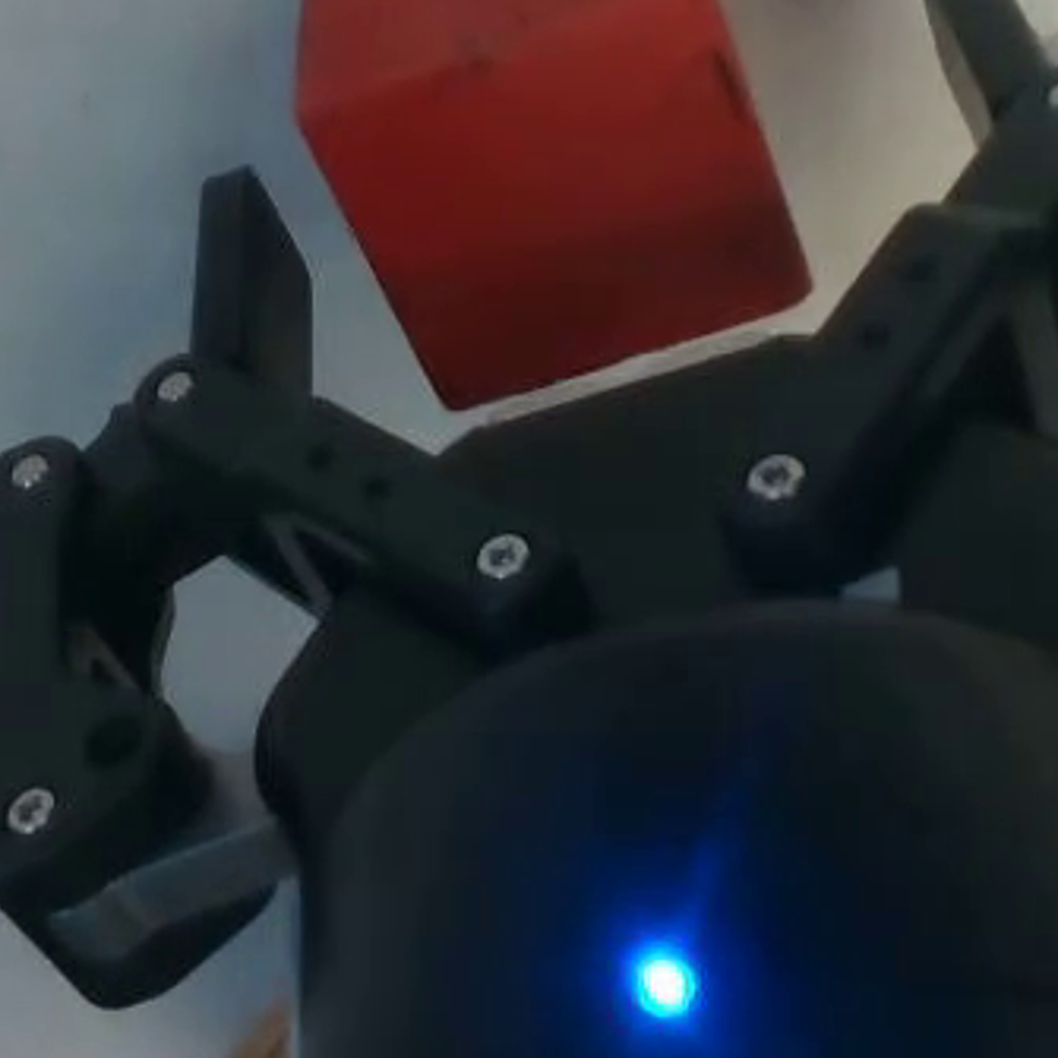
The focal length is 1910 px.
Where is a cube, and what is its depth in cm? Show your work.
Position in the image: (551, 99)
Endpoints: (325, 178), (734, 46)
Size in pixels = √((734 - 325)² + (178 - 46)²) = 430 px
True size ≈ 4.8 cm
Distance from the camera = focal length × true size / size in pixels = 1910 × 4.8 / 430 = 21.3 cm
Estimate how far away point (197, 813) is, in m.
0.156
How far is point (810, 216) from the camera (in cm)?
28.3
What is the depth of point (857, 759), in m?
0.112
